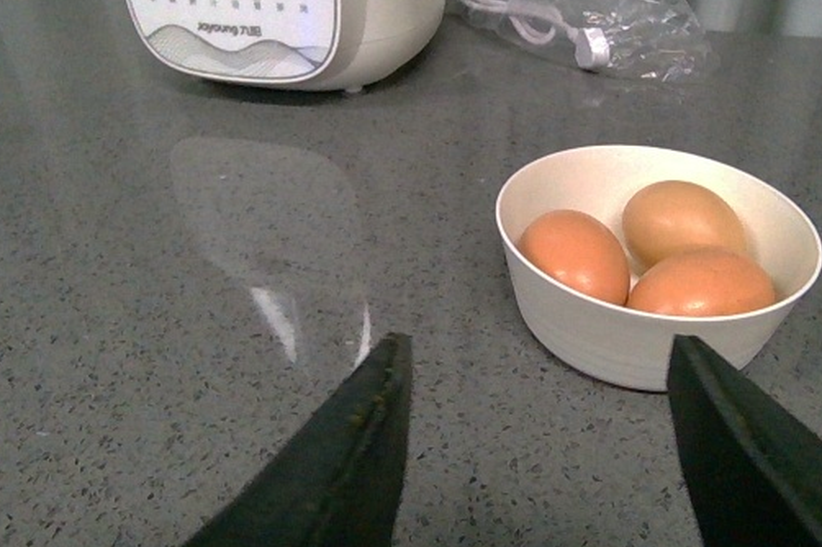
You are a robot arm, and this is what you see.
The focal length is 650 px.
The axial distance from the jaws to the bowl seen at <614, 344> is 8.4 cm.
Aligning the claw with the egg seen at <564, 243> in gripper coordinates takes 2.4 cm right and 6.1 cm down.
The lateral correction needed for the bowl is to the right.
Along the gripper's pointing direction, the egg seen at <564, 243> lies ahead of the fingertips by 12.4 cm.
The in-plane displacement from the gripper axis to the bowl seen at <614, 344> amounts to 3.6 cm right and 7.4 cm down.
